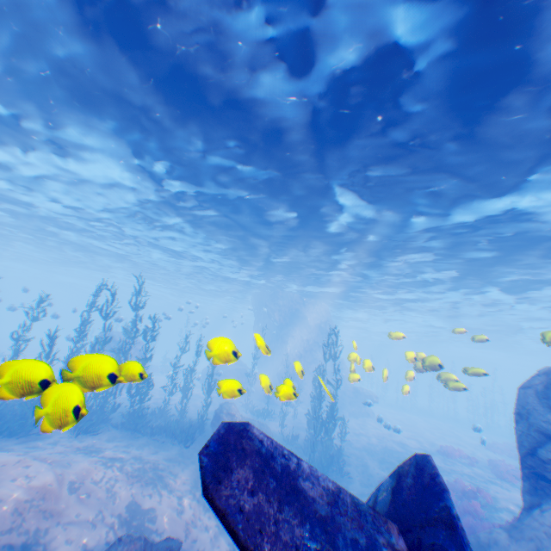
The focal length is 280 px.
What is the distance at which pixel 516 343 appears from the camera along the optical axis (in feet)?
140

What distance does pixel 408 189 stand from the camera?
11570 mm

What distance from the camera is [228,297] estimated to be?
46875mm

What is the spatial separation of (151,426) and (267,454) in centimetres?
1467

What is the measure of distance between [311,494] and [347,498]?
487 mm

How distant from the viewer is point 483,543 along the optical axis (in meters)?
7.96

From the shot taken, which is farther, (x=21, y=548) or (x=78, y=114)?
(x=78, y=114)

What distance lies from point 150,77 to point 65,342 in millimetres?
63635

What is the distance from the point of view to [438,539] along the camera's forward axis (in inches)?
116

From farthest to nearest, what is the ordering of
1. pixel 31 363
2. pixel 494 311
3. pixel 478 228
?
pixel 494 311
pixel 478 228
pixel 31 363

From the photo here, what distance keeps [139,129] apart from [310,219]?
9.01 m

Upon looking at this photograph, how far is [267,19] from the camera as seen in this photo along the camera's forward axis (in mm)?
6477

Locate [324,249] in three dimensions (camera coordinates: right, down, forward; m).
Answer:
(3.41, -1.84, 19.33)

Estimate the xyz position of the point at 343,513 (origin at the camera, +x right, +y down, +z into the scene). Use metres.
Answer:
(0.71, 2.47, 2.86)

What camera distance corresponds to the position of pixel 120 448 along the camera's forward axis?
40.6ft

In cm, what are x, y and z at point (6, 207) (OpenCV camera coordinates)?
(-2180, -548, 2233)

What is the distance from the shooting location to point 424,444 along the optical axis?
23.1m

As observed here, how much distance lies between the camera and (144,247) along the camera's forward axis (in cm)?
2653

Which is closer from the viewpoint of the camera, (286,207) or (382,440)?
(286,207)

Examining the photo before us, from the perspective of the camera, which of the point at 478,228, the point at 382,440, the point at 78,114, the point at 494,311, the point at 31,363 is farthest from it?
the point at 494,311

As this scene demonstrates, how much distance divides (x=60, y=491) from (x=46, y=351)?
727 centimetres

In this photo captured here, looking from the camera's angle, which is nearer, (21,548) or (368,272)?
(21,548)

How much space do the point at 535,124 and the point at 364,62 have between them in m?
5.32
